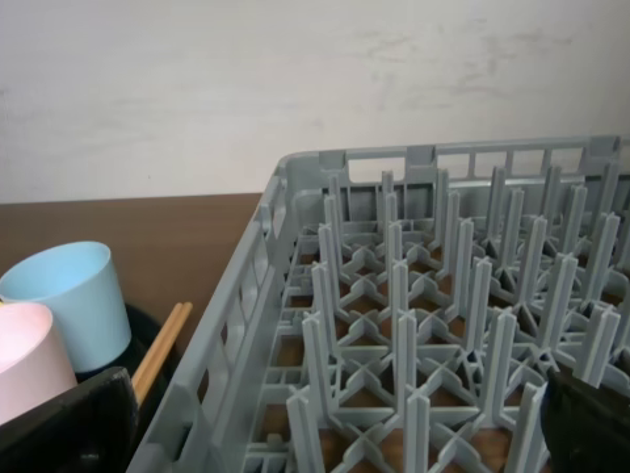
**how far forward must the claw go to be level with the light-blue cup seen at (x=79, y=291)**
0.184 meters

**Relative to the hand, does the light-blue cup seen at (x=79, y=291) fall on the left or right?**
Left

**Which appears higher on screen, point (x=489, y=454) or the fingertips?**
The fingertips

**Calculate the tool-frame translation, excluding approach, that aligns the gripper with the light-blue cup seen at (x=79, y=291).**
0.184 meters left, then 0.090 meters down

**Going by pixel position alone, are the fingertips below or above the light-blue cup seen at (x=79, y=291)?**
Below

